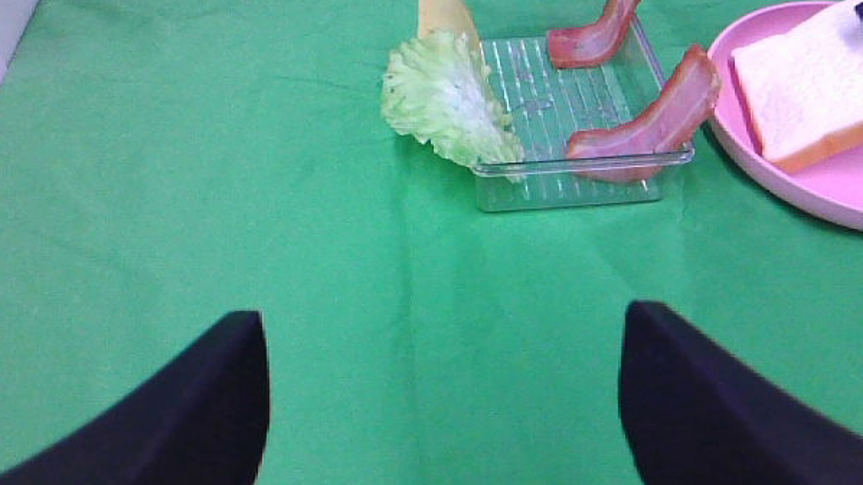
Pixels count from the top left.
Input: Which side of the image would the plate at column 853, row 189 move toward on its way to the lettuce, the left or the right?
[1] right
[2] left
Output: 2
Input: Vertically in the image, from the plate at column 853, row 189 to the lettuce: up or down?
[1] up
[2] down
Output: 1
